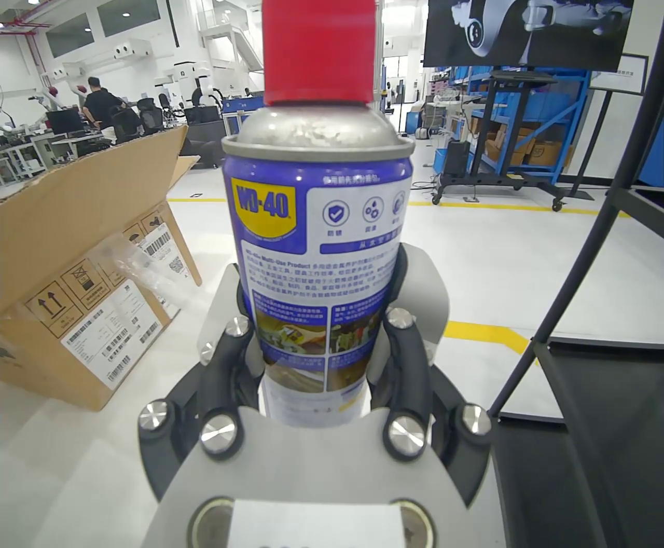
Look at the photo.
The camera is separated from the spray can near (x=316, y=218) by 3in.
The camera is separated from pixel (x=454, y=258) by 63in.
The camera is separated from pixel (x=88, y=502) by 8in.
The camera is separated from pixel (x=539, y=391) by 34in.
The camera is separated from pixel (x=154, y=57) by 205in.
